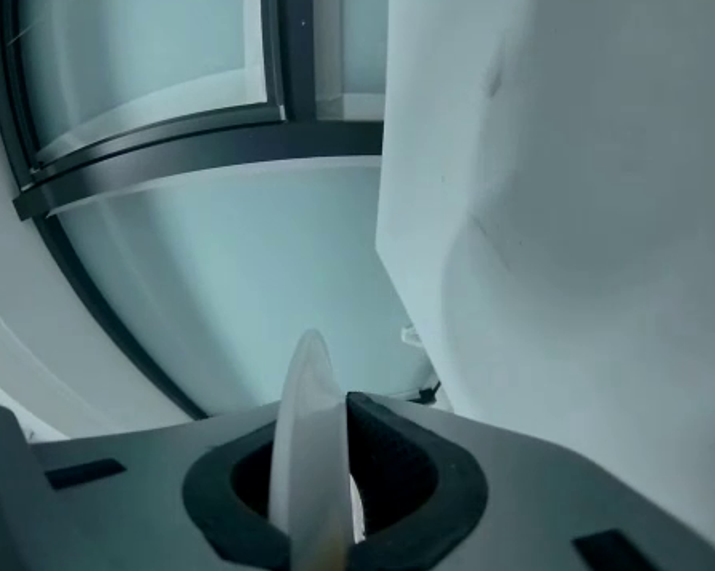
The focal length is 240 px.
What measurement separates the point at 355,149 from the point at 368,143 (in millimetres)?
32

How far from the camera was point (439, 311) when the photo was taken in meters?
0.250

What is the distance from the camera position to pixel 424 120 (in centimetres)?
22.1

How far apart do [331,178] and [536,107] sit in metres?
0.567

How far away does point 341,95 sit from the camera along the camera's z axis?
0.485 m

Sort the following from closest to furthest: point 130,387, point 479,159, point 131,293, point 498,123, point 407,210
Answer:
point 498,123 < point 479,159 < point 407,210 < point 131,293 < point 130,387

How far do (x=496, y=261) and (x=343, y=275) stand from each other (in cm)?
69.2

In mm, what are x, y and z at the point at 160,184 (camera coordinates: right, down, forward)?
(-513, -264, 492)

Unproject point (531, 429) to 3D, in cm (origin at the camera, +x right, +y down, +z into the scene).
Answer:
(11.5, 9.4, 12.8)

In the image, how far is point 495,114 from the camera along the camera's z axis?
0.435 feet

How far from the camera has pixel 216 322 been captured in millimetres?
851

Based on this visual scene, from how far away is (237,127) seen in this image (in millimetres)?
419

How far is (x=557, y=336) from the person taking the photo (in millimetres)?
113

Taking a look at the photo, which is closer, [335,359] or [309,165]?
[309,165]

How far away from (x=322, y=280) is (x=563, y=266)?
755 millimetres

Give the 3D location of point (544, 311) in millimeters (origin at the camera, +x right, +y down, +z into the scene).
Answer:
(109, 15, 122)

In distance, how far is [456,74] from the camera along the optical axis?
0.155 m

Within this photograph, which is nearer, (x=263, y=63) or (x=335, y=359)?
(x=263, y=63)

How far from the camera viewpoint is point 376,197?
0.676 m

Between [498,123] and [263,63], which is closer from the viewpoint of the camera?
[498,123]

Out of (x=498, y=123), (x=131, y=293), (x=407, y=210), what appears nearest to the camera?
(x=498, y=123)

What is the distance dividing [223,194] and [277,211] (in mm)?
156

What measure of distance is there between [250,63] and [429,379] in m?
1.825
